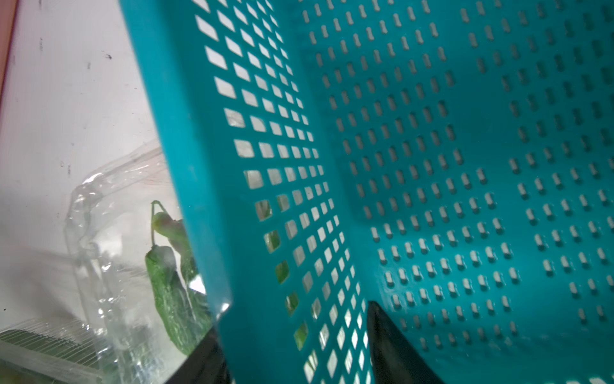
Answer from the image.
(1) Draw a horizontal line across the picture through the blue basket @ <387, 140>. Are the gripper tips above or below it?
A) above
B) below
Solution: B)
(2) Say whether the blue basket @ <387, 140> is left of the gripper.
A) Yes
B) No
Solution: B)
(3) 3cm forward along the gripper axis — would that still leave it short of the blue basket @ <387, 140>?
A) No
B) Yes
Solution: B)
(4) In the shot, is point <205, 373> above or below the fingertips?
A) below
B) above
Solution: A)
